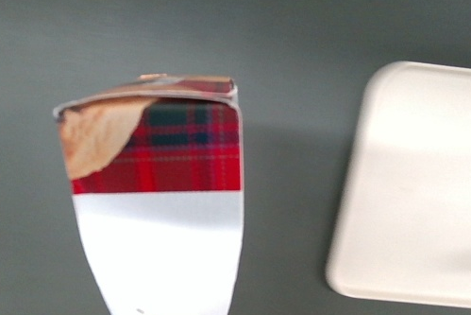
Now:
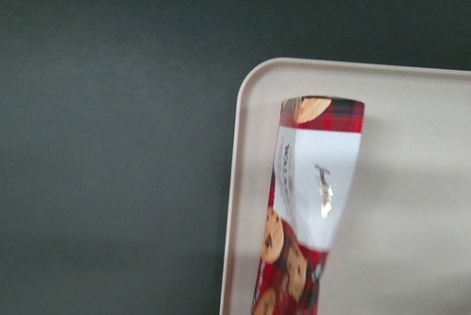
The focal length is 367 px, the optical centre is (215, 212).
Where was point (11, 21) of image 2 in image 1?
[181, 18]
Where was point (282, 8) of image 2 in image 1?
[409, 18]
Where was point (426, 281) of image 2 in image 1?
out of view
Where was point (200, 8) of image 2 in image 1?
[343, 15]
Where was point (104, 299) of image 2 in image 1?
hidden
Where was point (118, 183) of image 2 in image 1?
[257, 159]
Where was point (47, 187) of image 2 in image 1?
hidden
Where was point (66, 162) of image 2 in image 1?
hidden
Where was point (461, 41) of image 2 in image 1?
out of view
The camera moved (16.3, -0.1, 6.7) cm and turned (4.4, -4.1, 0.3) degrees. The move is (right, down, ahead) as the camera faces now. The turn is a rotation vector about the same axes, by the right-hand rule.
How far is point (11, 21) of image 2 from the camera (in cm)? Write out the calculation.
In image 1: (181, 18)
Lens distortion: small
With the camera's turn undone = (181, 18) rotated by (-4.4, 4.1, -0.3) degrees = (207, 54)
Disparity in x = 207 − 11 = 196 px
Pixels from centre = 207 − 215 = -8 px
Depth = (focal length × move right − pixels from centre × move ahead) / disparity = (367 × 16.3 − (-8) × 6.7) / 196 = (5982.1 − (-53.6)) / 196 = 6035.7 / 196 = 30.8 cm
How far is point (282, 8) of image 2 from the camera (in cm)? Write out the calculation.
In image 1: (409, 18)
Lens distortion: small
With the camera's turn undone = (409, 18) rotated by (-4.4, 4.1, -0.3) degrees = (435, 45)
Disparity in x = 435 − 282 = 153 px
Pixels from centre = 435 − 215 = 220 px
Depth = (focal length × move right − pixels from centre × move ahead) / disparity = (367 × 16.3 − 220 × 6.7) / 153 = (5982.1 − 1474) / 153 = 4508.1 / 153 = 29.5 cm
